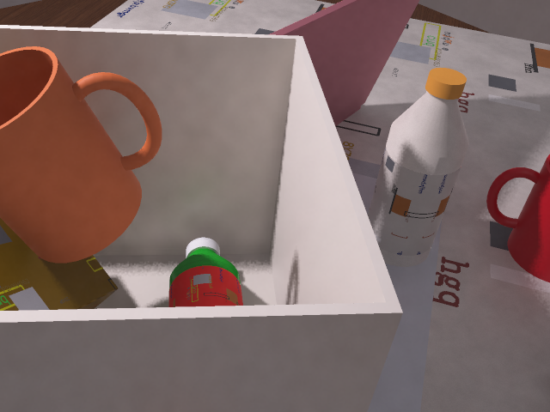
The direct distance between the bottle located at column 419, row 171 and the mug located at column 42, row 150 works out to 31 centimeters.
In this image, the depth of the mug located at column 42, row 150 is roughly 32 centimeters.
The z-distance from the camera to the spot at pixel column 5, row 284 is 36 centimeters.
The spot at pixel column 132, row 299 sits 50 centimeters from the camera.
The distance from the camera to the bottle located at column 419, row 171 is 50 centimeters.
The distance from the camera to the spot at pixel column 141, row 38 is 41 centimeters.
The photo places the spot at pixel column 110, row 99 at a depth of 44 centimeters.
